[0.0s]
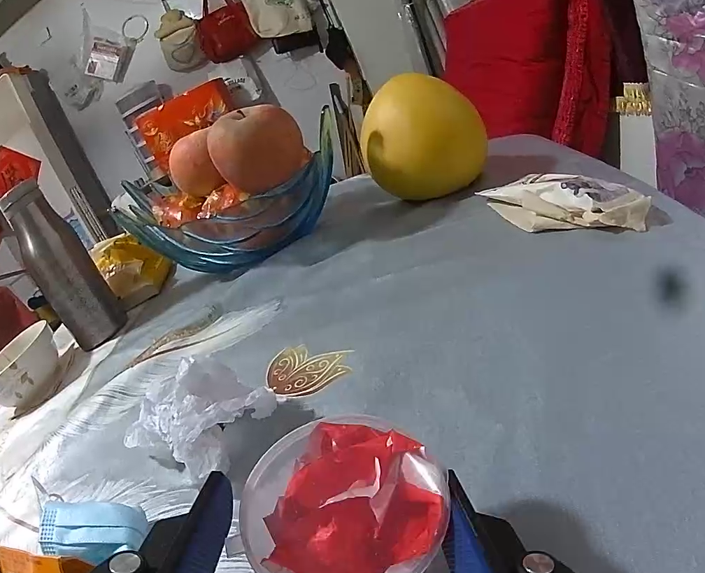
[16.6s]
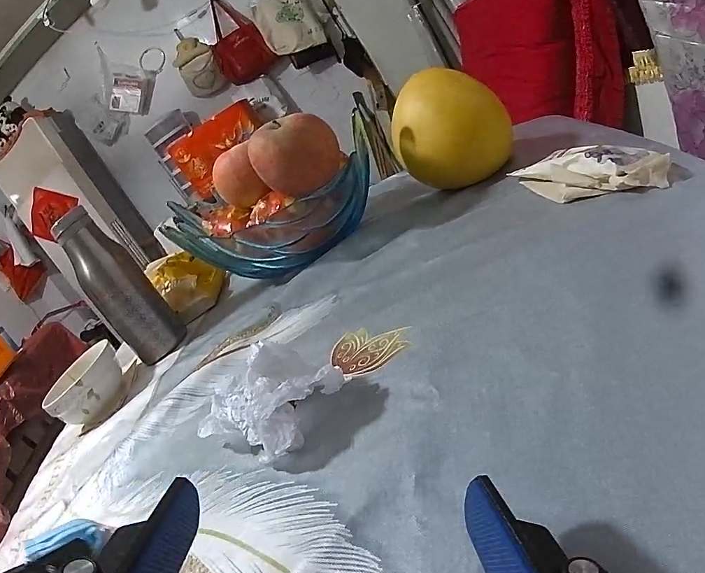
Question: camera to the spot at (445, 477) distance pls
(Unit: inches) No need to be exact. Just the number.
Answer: 6

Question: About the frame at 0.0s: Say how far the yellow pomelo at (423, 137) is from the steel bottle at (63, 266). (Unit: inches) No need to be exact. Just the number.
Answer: 15

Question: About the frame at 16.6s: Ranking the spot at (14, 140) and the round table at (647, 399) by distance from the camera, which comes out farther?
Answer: spot at (14, 140)

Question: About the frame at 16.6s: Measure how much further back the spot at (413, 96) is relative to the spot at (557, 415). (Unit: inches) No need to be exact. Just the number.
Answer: 10

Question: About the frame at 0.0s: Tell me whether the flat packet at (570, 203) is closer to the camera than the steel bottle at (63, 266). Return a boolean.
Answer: True

